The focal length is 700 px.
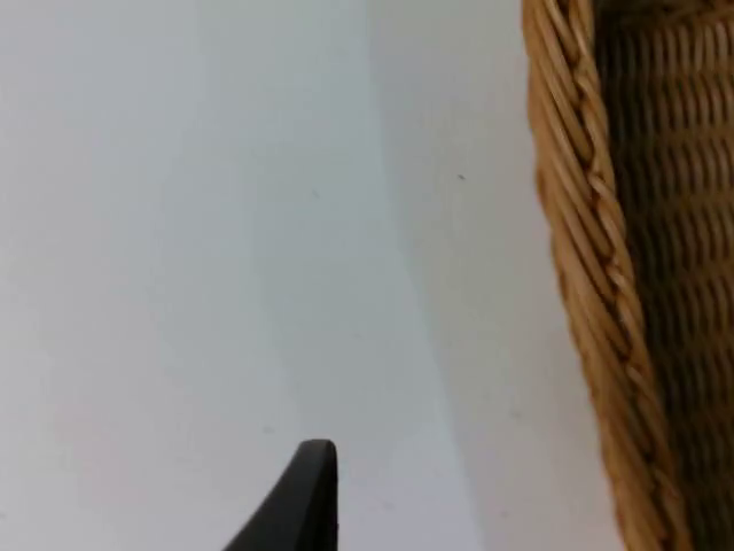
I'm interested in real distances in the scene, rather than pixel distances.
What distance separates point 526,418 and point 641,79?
0.118 metres

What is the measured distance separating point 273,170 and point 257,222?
0.017 m

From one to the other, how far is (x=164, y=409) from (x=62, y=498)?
0.131ft

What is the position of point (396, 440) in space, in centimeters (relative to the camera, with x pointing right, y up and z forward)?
(0.8, -4.9, 22.7)

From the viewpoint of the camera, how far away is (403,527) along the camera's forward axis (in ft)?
0.757

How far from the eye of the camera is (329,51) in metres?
0.227

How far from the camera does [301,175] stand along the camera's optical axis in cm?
22.2

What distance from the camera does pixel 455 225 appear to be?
0.235 metres

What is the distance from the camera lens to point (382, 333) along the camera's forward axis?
0.227m

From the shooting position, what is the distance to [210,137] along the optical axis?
0.708 feet

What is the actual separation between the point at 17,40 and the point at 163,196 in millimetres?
61

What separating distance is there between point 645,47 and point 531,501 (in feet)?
0.508

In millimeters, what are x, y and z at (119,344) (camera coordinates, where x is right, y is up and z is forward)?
(-75, -17, 211)

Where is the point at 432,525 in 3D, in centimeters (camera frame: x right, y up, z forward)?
(2.0, -7.8, 23.3)

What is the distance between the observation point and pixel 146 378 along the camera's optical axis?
212 mm

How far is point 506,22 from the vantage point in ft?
0.781

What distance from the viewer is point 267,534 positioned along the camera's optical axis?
0.084 m

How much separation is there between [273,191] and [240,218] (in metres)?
0.013
